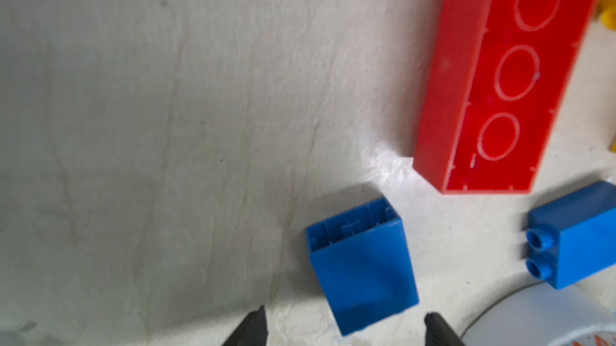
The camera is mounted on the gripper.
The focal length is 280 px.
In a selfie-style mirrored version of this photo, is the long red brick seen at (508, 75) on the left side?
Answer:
yes
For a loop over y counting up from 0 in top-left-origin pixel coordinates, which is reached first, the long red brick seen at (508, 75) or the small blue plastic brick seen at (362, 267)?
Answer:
the long red brick
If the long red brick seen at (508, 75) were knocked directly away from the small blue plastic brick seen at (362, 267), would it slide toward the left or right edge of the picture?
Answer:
right
